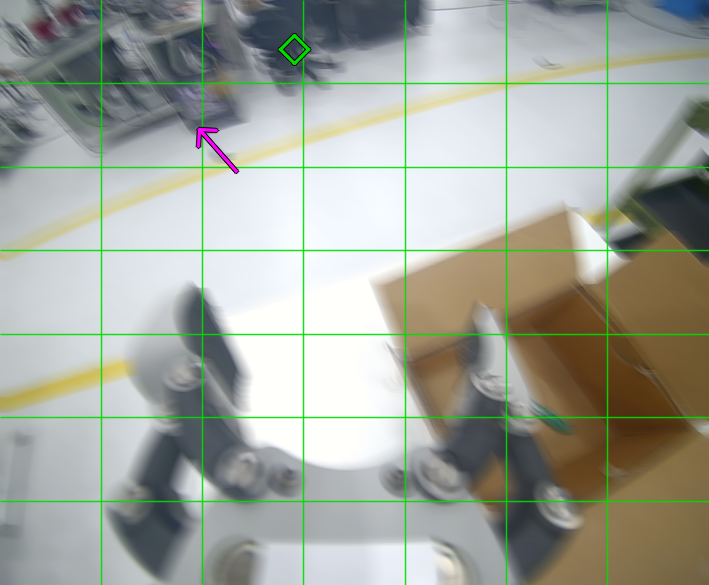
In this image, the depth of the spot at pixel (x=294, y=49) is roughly 2.3 metres.
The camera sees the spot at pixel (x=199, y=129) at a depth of 2.3 metres.
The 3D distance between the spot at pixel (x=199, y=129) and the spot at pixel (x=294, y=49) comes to 1.1 metres.
